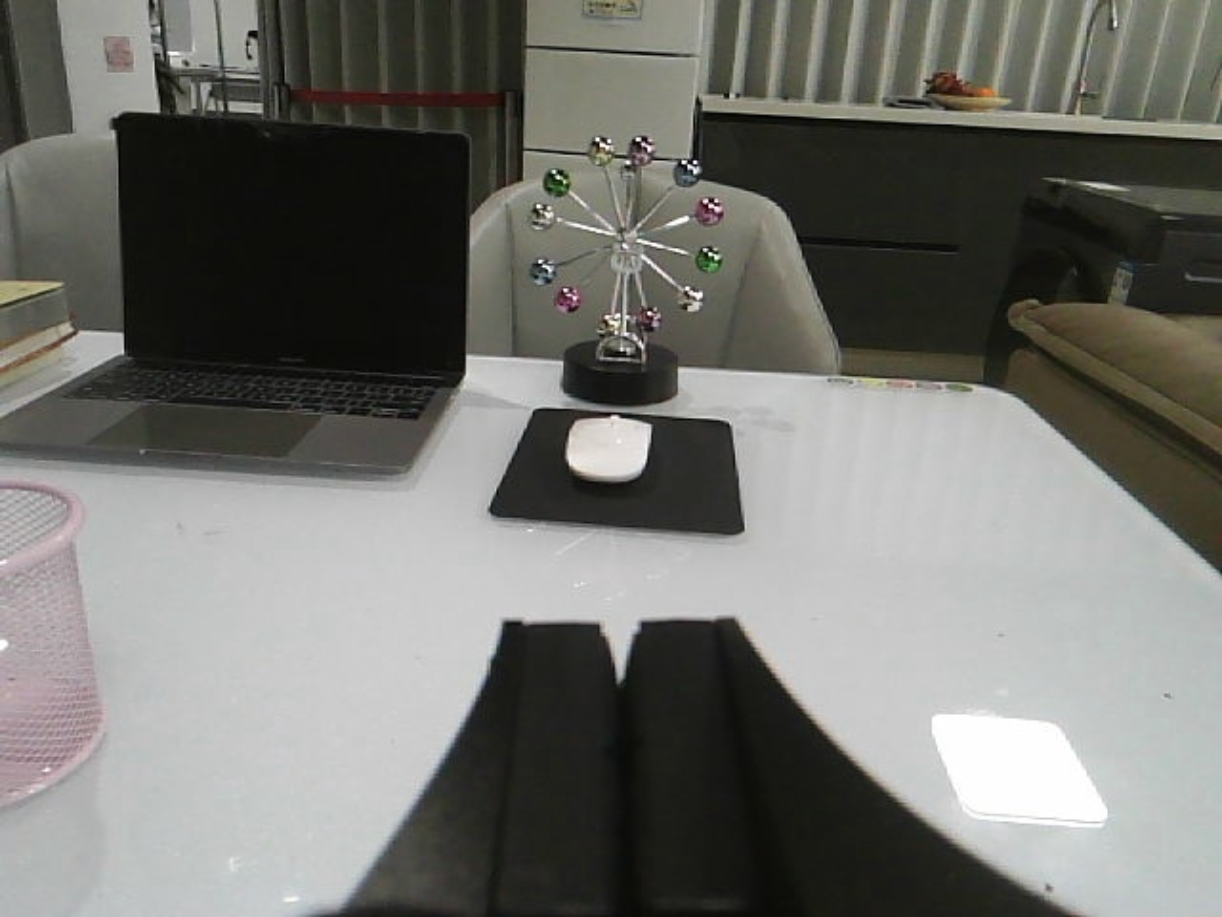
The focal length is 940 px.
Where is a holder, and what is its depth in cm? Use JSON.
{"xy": [39, 640], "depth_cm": 34.6}
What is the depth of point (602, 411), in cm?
79.7
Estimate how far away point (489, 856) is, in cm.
7.7
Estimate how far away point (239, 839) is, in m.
0.345
